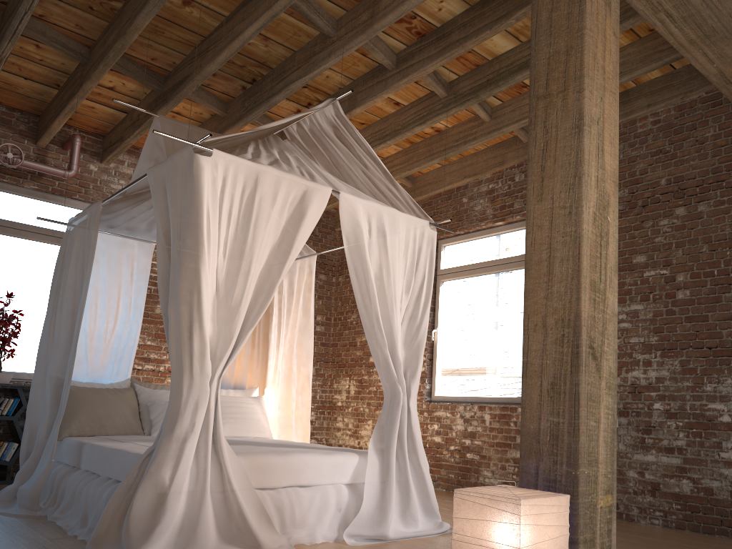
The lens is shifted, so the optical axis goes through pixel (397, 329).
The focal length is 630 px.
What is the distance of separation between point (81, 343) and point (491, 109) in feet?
13.0

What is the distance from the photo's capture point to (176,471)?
3023 mm

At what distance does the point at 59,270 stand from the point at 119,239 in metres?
0.61

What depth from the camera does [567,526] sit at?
2.35 meters

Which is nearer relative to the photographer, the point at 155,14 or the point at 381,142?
the point at 155,14

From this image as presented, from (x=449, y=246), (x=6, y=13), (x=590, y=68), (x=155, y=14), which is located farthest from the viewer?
(x=449, y=246)

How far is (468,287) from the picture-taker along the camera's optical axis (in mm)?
6616

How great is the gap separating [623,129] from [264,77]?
10.1 ft

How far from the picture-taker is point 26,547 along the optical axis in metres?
3.21

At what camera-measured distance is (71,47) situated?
477cm

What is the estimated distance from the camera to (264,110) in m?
5.25

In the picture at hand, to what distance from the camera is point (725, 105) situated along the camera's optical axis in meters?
4.80

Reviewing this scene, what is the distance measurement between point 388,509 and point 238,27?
11.1ft

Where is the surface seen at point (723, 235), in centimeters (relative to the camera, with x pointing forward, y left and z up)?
(469, -242, 70)

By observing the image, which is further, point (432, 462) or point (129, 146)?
point (432, 462)

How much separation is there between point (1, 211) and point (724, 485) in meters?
6.48

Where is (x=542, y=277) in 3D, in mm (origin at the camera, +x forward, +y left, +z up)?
(2651, -611, 216)

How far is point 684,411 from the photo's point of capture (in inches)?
186

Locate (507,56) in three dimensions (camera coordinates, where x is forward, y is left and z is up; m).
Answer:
(4.84, -0.83, 2.10)

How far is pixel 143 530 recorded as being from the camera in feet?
9.61

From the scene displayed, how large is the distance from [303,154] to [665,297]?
9.78 ft

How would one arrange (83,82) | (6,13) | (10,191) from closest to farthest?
(6,13)
(83,82)
(10,191)
